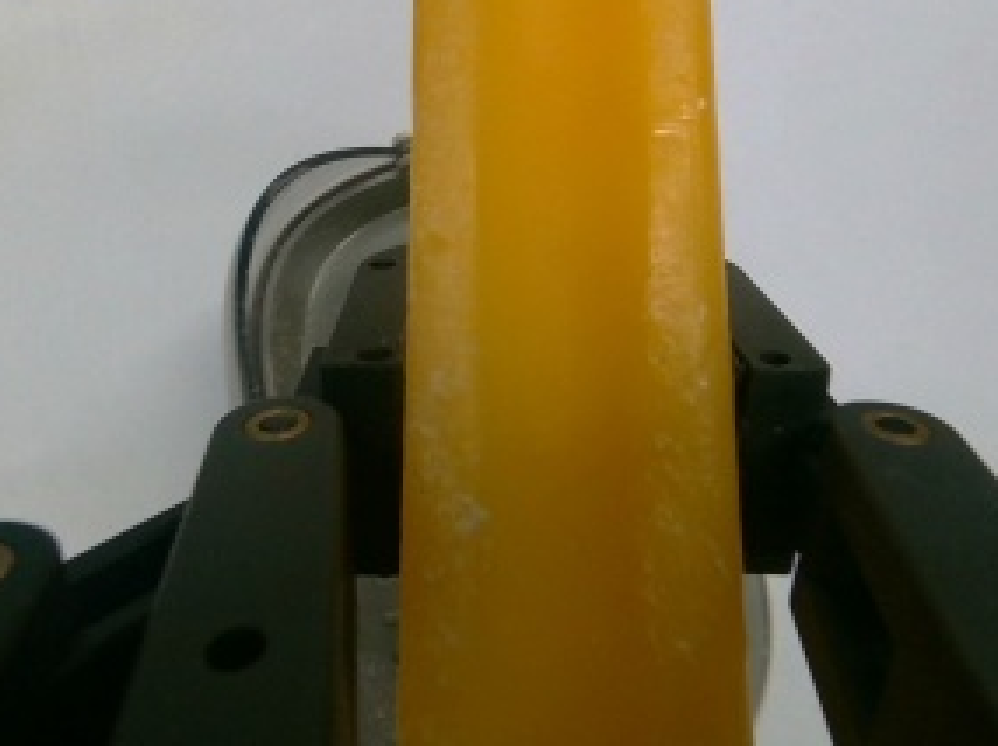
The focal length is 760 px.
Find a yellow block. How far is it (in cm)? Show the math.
Location: (572, 628)
Edges: (411, 325), (726, 325)
Size in pixels = 726 - 411 = 315 px
Actual size ~ 3.1 cm
Distance = focal length * actual size / size in pixels = 760 * 3.1 / 315 = 7.5 cm
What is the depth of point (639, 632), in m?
0.07
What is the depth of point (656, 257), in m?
0.07
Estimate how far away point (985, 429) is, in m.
0.20
